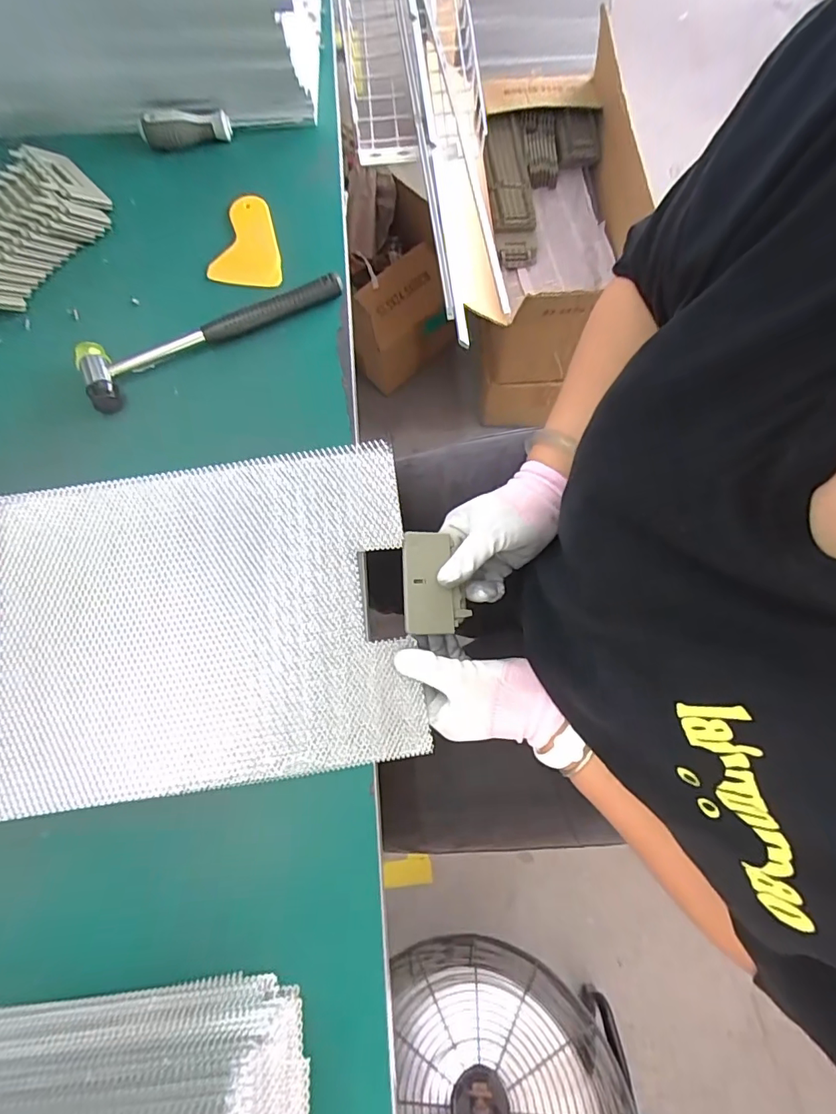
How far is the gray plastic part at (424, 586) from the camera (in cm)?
41.6
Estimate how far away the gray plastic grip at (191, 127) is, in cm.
50.6
